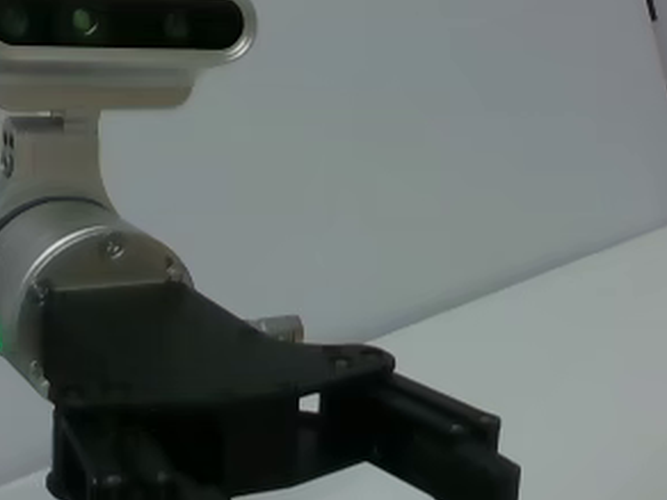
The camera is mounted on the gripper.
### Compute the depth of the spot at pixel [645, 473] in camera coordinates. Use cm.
61.1 cm or so.

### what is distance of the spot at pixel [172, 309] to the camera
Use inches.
15.4 in, roughly.

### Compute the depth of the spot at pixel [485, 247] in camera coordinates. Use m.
0.916 m.

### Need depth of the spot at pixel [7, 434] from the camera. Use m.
The spot at pixel [7, 434] sits about 0.849 m away.

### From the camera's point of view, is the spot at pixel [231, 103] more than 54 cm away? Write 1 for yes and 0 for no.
1

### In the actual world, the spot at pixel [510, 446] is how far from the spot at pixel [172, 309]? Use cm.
About 32.9 cm apart.

